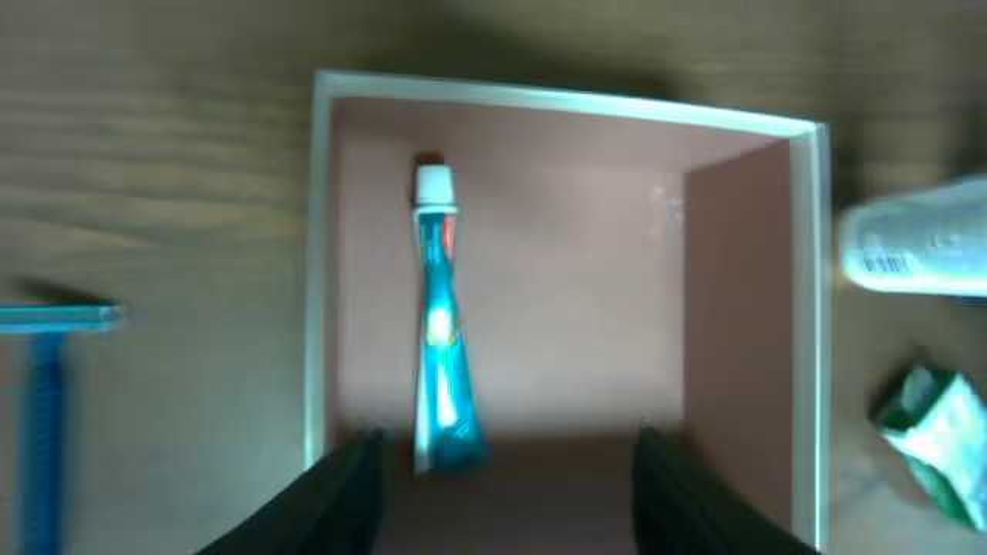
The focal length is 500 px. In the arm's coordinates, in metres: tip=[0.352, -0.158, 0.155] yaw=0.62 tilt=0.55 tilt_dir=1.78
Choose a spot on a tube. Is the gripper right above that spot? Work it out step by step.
Tube: at (437, 355)
Where the gripper would land: (415, 358)
Gap right in the image ~ 0.010 m
Gap up in the image ~ 0.003 m
Image right, in the arm's axes = (cos(yaw), sin(yaw)) = (cos(0.62), sin(0.62)) = (0.814, 0.581)
Image up, in the arm's axes = (-sin(yaw), cos(yaw)) = (-0.581, 0.814)
Move = gap right * image right + gap up * image up = 0.010 * (0.814, 0.581) + 0.003 * (-0.581, 0.814) = (0.006, 0.008) m
Target = tip + move = (0.352, -0.158) + (0.006, 0.008) = (0.358, -0.150) m
Distance to move = sqrt(0.006**2 + 0.008**2) = 0.010 m
Lined up (within 0.02 m)? 0.010 < 0.02, so yes
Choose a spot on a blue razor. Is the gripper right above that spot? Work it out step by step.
Blue razor: at (45, 384)
Where the gripper would land: (415, 358)
Gap right in the image ~ -0.163 m
Gap up in the image ~ -0.009 m
Image right, in the arm's axes = (cos(yaw), sin(yaw)) = (cos(0.62), sin(0.62)) = (0.814, 0.581)
Image up, in the arm's axes = (-sin(yaw), cos(yaw)) = (-0.581, 0.814)
Move = gap right * image right + gap up * image up = -0.163 * (0.814, 0.581) + (-0.009) * (-0.581, 0.814) = (-0.127, -0.102) m
Target = tip + move = (0.352, -0.158) + (-0.127, -0.102) = (0.225, -0.260) m
Distance to move = sqrt((-0.127)**2 + (-0.102)**2) = 0.163 m
Lined up (within 0.02 m)? 0.163 >= 0.02, so no
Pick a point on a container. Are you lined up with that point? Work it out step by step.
Container: at (571, 100)
Where the gripper would land: (415, 358)
Gap right in the image ~ 0.047 m
Gap up in the image ~ 0.103 m
Image right, in the arm's axes = (cos(yaw), sin(yaw)) = (cos(0.62), sin(0.62)) = (0.814, 0.581)
Image up, in the arm's axes = (-sin(yaw), cos(yaw)) = (-0.581, 0.814)
Move = gap right * image right + gap up * image up = 0.047 * (0.814, 0.581) + 0.103 * (-0.581, 0.814) = (-0.022, 0.111) m
Target = tip + move = (0.352, -0.158) + (-0.022, 0.111) = (0.330, -0.047) m
Distance to move = sqrt((-0.022)**2 + 0.111**2) = 0.113 m
Lined up (within 0.02 m)? 0.113 >= 0.02, so no
